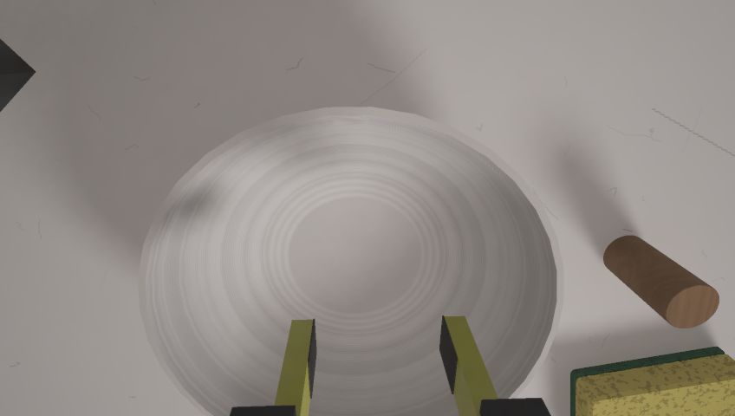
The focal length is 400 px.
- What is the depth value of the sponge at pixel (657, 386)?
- 9.5 in
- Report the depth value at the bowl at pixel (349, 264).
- 8.9 in
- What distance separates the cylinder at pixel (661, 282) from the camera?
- 7.5 in
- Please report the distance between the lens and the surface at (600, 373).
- 10.2 in
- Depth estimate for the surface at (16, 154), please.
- 8.0 in
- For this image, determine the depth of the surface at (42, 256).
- 8.9 in
